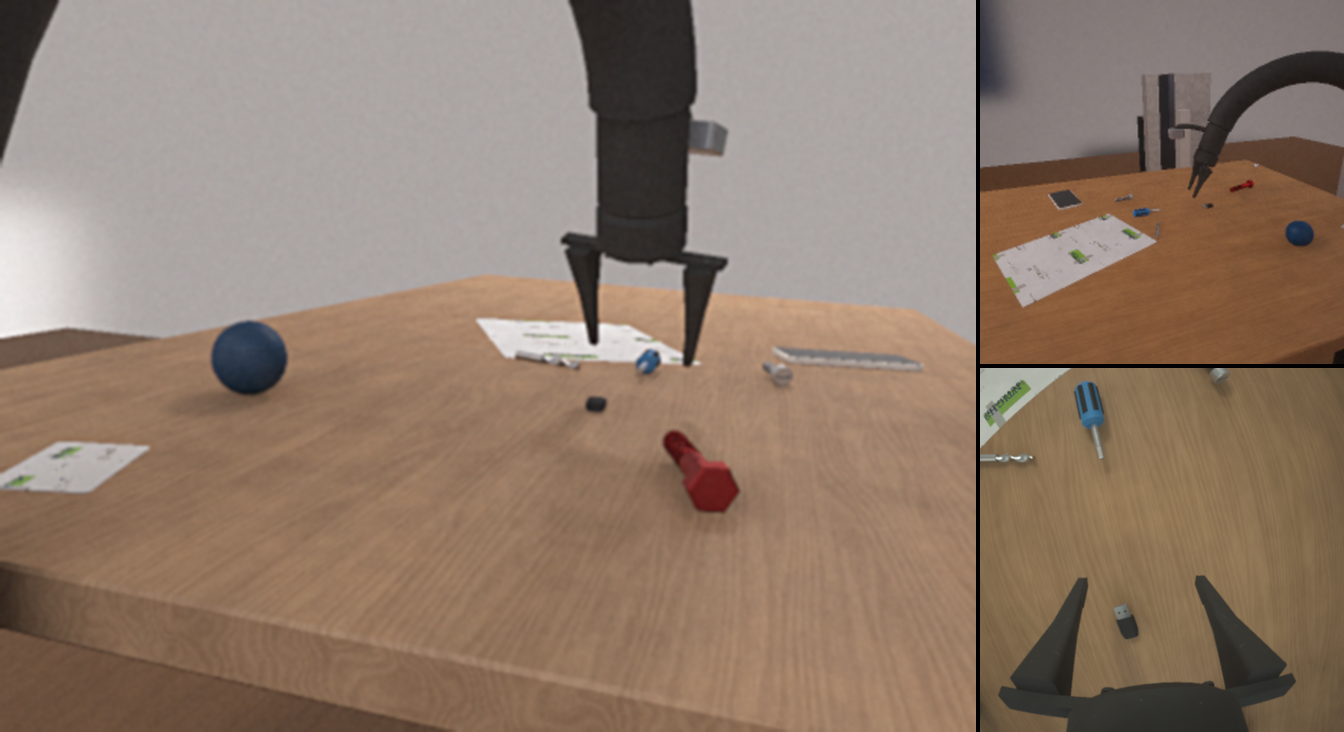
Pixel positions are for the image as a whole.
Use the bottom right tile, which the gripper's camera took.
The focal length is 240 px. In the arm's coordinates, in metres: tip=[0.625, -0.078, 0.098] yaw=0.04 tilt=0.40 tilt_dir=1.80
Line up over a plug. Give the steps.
Plug: pixel (1126, 621)
Spot straight below the gripper: (1143, 569)
Error right in the picture ≈ -0.014 m
Error up in the picture ≈ -0.044 m
Picture right, in the arm's axes = (cos(yaw), sin(yaw)) = (cos(0.04), sin(0.04)) = (0.999, 0.040)
Picture up, in the arm's axes = (-sin(yaw), cos(yaw)) = (-0.040, 0.999)
Move = error right × picture right + error up × picture up = -0.014 × (0.999, 0.040) + (-0.044) × (-0.040, 0.999) = (-0.012, -0.045) m
New position = tip + move = (0.625, -0.078) + (-0.012, -0.045) = (0.613, -0.123) m
Length of the move = √((-0.012)² + (-0.045)²) = 0.047 m
Lined up before moving (within 0.02 m)? 0.047 ≥ 0.02, so no
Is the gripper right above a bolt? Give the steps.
Bolt: pixel (1217, 371)
Spot straight below the gripper: (1143, 569)
Error right in the picture ≈ 0.072 m
Error up in the picture ≈ 0.177 m
Picture right, in the arm's axes = (cos(yaw), sin(yaw)) = (cos(0.04), sin(0.04)) = (0.999, 0.040)
Picture up, in the arm's axes = (-sin(yaw), cos(yaw)) = (-0.040, 0.999)
Move = error right × picture right + error up × picture up = 0.072 × (0.999, 0.040) + 0.177 × (-0.040, 0.999) = (0.065, 0.180) m
New position = tip + move = (0.625, -0.078) + (0.065, 0.180) = (0.690, 0.102) m
Length of the move = √(0.065² + 0.180²) = 0.191 m
Lined up (within 0.02 m)? 0.191 ≥ 0.02, so no
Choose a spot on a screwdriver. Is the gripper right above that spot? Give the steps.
Screwdriver: pixel (1091, 411)
Spot straight below the gripper: (1143, 569)
Error right in the picture ≈ -0.040 m
Error up in the picture ≈ 0.134 m
Picture right, in the arm's axes = (cos(yaw), sin(yaw)) = (cos(0.04), sin(0.04)) = (0.999, 0.040)
Picture up, in the arm's axes = (-sin(yaw), cos(yaw)) = (-0.040, 0.999)
Move = error right × picture right + error up × picture up = -0.040 × (0.999, 0.040) + 0.134 × (-0.040, 0.999) = (-0.045, 0.132) m
New position = tip + move = (0.625, -0.078) + (-0.045, 0.132) = (0.580, 0.054) m
Length of the move = √((-0.045)² + 0.132²) = 0.139 m
Lined up (within 0.02 m)? 0.139 ≥ 0.02, so no
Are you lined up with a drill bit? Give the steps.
Drill bit: pixel (1002, 457)
Spot straight below the gripper: (1143, 569)
Error right in the picture ≈ -0.132 m
Error up in the picture ≈ 0.106 m
Picture right, in the arm's axes = (cos(yaw), sin(yaw)) = (cos(0.04), sin(0.04)) = (0.999, 0.040)
Picture up, in the arm's axes = (-sin(yaw), cos(yaw)) = (-0.040, 0.999)
Move = error right × picture right + error up × picture up = -0.132 × (0.999, 0.040) + 0.106 × (-0.040, 0.999) = (-0.136, 0.101) m
New position = tip + move = (0.625, -0.078) + (-0.136, 0.101) = (0.489, 0.023) m
Length of the move = √((-0.136)² + 0.101²) = 0.169 m
Lined up (within 0.02 m)? 0.169 ≥ 0.02, so no
